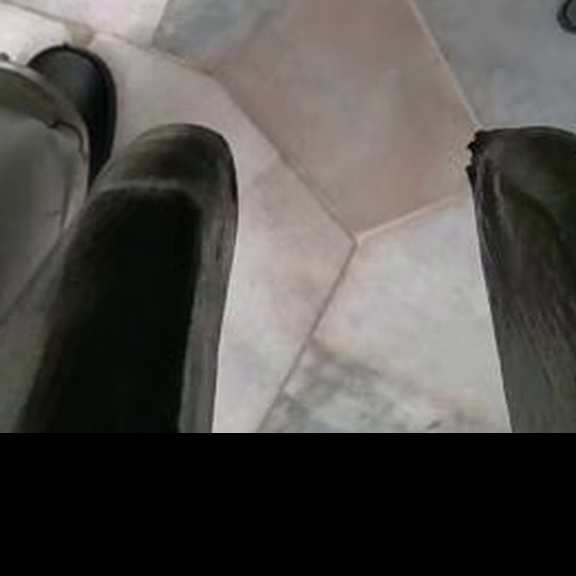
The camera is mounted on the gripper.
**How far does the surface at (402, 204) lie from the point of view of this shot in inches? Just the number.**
26.1

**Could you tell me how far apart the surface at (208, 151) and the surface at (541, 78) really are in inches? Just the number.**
23.8

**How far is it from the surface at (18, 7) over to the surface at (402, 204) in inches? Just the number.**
12.2

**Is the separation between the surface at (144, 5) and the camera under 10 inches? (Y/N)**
N.

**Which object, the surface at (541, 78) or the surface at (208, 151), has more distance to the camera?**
surface at (541, 78)

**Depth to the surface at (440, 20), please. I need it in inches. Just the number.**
24.9

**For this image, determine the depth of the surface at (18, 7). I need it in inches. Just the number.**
23.9

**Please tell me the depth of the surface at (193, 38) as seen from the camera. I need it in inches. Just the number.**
24.5

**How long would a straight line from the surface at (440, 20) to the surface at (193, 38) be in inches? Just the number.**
7.0

